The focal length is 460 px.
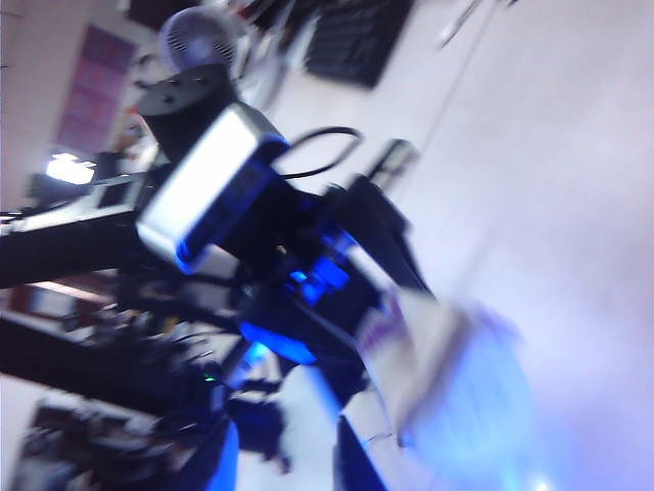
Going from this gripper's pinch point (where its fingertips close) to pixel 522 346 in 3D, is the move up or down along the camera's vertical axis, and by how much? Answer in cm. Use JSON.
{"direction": "down", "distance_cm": 2.8}

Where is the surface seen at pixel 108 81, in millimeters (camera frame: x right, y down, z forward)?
(-1865, -1354, 3889)

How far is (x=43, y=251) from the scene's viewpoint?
35.3 cm

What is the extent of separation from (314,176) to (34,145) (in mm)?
3925

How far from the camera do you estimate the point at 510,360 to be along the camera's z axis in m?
0.155

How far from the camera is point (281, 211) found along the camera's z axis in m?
0.264

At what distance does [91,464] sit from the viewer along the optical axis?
2452 mm

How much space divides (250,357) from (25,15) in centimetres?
448.4

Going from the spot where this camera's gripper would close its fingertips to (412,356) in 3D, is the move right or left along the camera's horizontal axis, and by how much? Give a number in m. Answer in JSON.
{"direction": "right", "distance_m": 0.037}

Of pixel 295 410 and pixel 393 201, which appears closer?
pixel 393 201

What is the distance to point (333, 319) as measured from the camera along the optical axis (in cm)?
25.5

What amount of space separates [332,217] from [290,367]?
40.6 cm

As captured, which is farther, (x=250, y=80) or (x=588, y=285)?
(x=250, y=80)

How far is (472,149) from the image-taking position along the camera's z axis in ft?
1.349

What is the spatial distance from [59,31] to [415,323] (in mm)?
4519

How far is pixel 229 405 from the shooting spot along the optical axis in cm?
54.1

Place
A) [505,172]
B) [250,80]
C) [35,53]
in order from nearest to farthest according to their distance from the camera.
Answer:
[505,172] → [250,80] → [35,53]

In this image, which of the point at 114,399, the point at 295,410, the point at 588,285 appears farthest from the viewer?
the point at 295,410

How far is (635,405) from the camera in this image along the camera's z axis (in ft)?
0.750

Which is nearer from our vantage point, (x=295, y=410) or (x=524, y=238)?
(x=524, y=238)

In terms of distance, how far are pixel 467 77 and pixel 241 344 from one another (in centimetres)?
34.2

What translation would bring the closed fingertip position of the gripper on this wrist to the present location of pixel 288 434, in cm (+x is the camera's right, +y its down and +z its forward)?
(-4.4, 19.2, 46.5)

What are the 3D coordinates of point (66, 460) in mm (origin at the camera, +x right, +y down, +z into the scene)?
(-1378, 1123, 2412)

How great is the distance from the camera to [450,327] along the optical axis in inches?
6.16

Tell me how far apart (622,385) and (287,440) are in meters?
0.413

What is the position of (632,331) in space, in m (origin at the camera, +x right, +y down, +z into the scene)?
(0.154, 0.045, 0.241)

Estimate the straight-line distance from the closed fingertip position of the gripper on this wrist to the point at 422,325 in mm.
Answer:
84
